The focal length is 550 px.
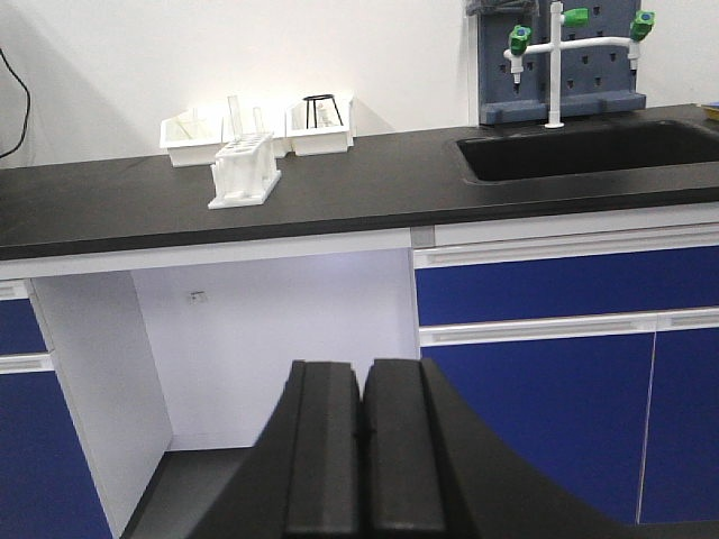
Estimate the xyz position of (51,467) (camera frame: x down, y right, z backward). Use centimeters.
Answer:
(43.3, -61.8, -112.3)

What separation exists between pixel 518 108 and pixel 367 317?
0.66 meters

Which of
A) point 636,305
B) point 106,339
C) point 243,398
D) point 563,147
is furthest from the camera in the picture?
point 243,398

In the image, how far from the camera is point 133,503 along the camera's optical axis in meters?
1.30

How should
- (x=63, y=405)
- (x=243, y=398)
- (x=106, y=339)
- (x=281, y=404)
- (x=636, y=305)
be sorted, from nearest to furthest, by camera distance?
(x=281, y=404), (x=636, y=305), (x=63, y=405), (x=106, y=339), (x=243, y=398)

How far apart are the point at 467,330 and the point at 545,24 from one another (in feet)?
2.96

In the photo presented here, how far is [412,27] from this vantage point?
4.842ft

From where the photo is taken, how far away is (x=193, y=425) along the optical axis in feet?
4.95

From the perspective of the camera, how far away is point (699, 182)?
0.86 m

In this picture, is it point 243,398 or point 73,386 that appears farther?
point 243,398

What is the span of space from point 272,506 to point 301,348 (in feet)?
4.46

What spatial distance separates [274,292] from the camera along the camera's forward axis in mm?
1355

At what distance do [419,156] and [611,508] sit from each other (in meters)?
0.80

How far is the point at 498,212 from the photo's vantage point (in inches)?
33.98

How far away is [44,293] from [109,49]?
820mm

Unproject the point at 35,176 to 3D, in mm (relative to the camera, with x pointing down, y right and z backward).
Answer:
(-199, -862, -1490)

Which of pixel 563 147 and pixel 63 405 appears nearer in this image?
pixel 63 405

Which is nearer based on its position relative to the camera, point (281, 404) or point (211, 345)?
point (281, 404)

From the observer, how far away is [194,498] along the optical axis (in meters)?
1.39

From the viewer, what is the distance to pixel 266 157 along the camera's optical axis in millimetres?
1115

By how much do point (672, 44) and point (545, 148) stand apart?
1.626 ft

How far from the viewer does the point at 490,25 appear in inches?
56.47

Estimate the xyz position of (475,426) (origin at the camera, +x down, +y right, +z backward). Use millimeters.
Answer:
(28, 18, -89)
